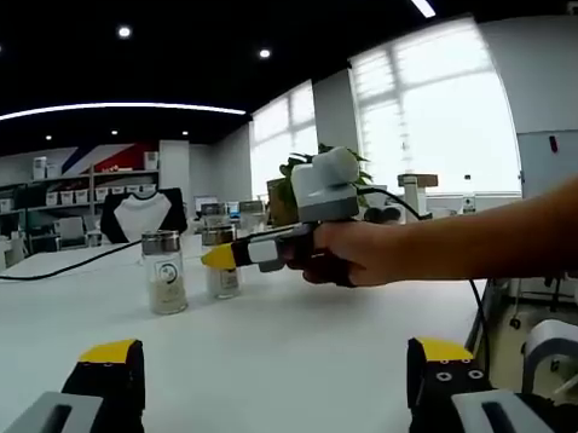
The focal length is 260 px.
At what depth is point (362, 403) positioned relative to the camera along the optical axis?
4.14 inches

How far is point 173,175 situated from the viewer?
16.058 ft

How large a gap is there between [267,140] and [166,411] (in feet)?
14.105

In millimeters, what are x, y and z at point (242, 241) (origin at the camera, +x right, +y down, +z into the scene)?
(-49, 26, 263)

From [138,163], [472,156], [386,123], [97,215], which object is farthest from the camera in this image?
[138,163]

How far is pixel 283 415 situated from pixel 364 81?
123.87 inches

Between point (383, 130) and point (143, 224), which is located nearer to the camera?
point (143, 224)

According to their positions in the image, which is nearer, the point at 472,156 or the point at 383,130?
the point at 472,156

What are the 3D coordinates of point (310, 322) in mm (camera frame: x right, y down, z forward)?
(20, 97, 220)

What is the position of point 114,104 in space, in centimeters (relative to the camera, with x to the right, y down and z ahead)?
(-250.5, -168.3, 279.6)

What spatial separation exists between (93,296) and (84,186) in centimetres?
515.4

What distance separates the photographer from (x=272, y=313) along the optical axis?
24.3cm

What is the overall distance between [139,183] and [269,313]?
5216 millimetres

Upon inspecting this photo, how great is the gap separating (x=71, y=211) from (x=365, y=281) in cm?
532.2

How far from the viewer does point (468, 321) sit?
171 millimetres

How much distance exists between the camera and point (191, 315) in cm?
23.8

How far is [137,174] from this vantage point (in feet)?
14.407

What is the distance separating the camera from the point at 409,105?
223.0 cm

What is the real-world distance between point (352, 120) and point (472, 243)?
287.9 cm

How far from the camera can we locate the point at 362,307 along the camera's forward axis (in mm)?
242

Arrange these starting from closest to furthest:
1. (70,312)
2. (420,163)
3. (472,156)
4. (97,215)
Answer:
(70,312)
(472,156)
(420,163)
(97,215)

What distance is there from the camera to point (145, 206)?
1151mm

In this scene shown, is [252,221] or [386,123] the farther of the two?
[386,123]
